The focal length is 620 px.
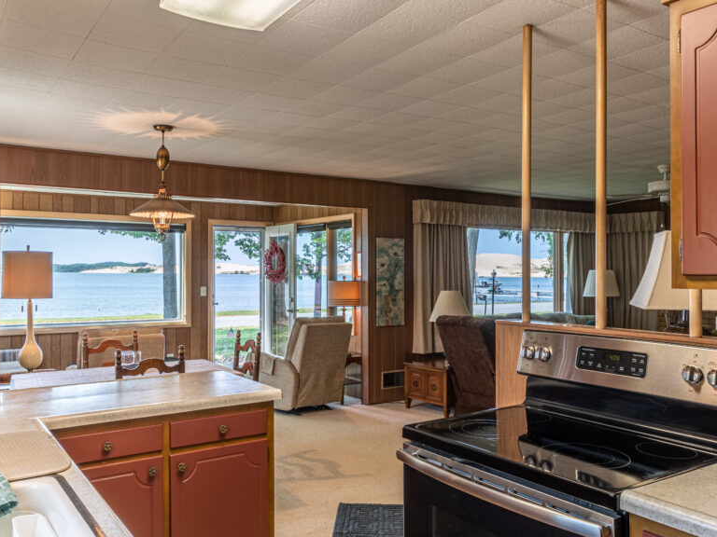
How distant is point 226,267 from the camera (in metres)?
7.69

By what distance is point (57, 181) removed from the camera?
4.58 metres

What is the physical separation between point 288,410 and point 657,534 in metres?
4.68

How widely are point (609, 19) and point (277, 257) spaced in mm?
5806

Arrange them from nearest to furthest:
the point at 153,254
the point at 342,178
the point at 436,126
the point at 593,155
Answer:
the point at 436,126
the point at 593,155
the point at 342,178
the point at 153,254

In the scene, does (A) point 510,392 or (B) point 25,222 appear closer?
(A) point 510,392

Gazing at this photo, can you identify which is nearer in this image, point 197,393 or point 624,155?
point 197,393

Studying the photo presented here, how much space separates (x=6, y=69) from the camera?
281 centimetres

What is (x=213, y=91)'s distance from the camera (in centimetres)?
319

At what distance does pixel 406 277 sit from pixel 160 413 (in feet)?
14.6

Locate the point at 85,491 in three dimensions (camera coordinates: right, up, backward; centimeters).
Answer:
(-64, -52, -142)

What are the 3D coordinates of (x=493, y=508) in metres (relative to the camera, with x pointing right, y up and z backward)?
(0.36, -0.64, -1.65)

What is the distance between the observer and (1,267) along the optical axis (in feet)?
15.3

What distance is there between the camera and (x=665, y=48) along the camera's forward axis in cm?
267

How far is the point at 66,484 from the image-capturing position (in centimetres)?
146

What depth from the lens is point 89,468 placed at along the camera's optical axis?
2.21 m

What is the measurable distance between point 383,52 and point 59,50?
1376 mm

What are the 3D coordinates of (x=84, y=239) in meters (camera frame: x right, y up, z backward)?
(-3.13, 0.34, -6.94)

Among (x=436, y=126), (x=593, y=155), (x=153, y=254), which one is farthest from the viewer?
(x=153, y=254)

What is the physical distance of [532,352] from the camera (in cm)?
226

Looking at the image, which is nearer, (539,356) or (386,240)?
(539,356)

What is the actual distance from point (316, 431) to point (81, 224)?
3.68m

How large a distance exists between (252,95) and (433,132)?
141cm
